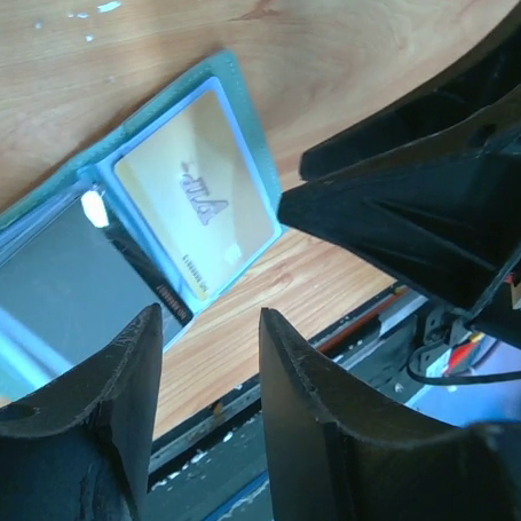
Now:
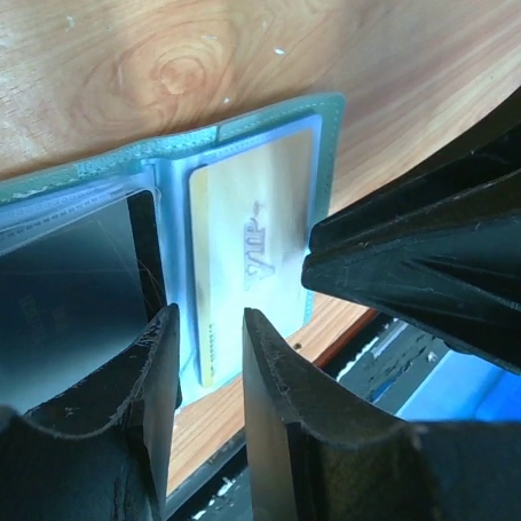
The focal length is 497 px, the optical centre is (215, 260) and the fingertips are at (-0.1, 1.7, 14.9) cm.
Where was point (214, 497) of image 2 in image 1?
[215, 443]
